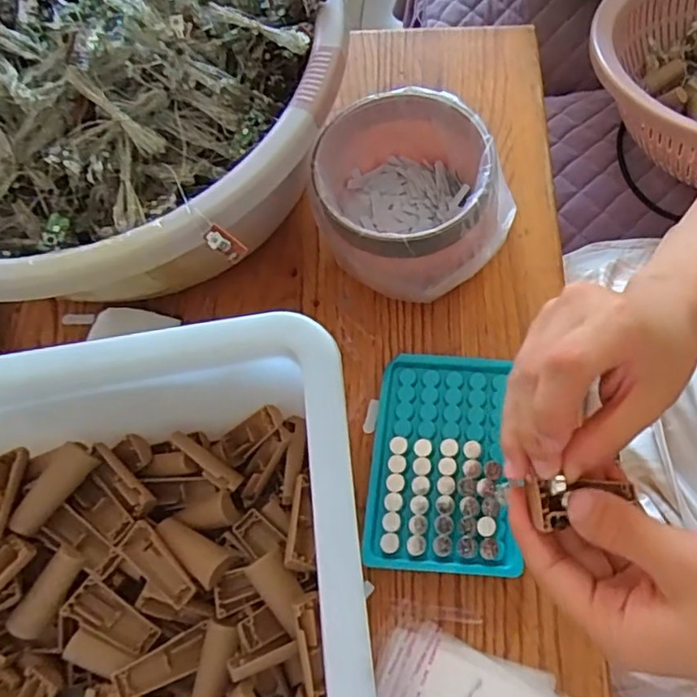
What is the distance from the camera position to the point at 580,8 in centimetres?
60.2

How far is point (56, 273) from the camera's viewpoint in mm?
330

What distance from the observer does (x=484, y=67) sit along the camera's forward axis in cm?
49.2

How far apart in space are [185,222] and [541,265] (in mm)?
243

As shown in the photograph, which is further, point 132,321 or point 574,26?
point 574,26

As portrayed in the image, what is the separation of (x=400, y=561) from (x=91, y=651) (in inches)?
6.60

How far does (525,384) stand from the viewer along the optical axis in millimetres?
237

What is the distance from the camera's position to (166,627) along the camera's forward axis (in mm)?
363

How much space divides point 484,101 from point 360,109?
0.479 feet

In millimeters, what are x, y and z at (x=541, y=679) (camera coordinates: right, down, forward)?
(113, 187, 340)

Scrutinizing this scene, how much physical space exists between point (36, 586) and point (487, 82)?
469 millimetres

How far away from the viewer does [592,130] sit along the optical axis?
0.559 meters

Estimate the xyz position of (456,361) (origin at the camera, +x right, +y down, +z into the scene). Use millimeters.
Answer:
(76, 7, 396)

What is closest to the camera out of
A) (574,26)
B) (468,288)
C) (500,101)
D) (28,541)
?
(28,541)

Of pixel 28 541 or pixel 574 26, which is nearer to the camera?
pixel 28 541

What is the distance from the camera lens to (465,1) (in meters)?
0.643

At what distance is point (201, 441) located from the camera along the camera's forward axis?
15.60 inches

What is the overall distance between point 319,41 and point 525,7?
388 mm

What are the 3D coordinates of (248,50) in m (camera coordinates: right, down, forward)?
(-0.059, -0.188, 0.379)

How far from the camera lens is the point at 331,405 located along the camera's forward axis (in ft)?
0.952

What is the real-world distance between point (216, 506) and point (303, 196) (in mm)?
225

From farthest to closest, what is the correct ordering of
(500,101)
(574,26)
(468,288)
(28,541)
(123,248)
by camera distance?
(574,26)
(500,101)
(468,288)
(28,541)
(123,248)

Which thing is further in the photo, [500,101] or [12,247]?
[500,101]
